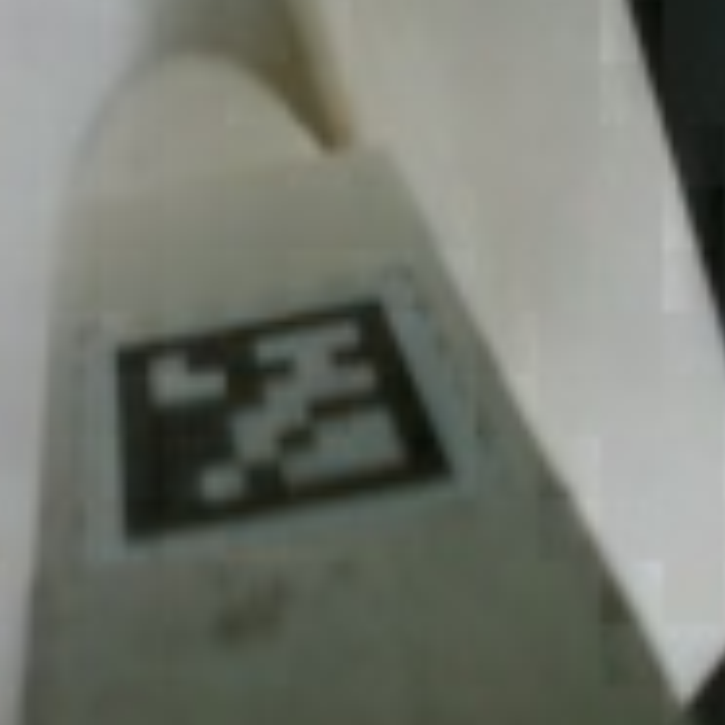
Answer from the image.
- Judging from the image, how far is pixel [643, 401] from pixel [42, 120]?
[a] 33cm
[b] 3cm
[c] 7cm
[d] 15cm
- c
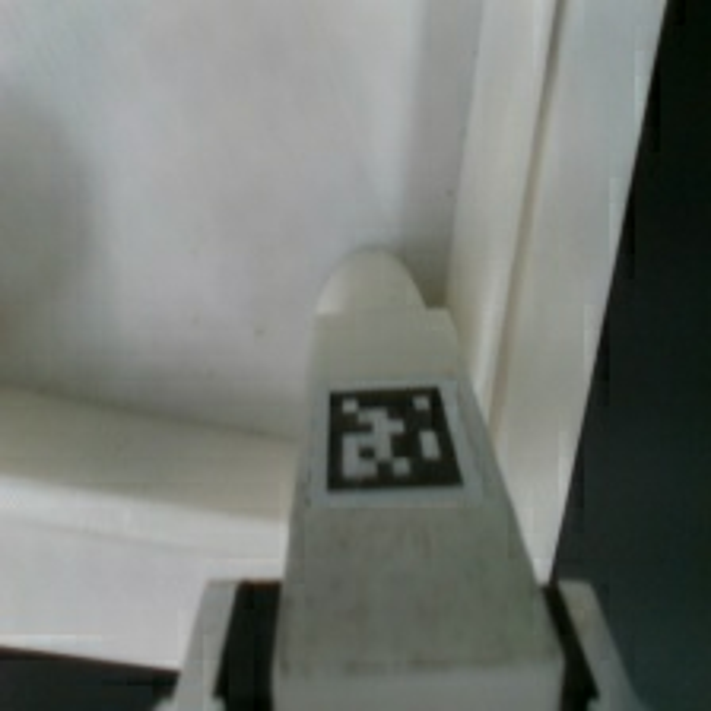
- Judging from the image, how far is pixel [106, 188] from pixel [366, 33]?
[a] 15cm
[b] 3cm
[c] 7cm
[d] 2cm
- c
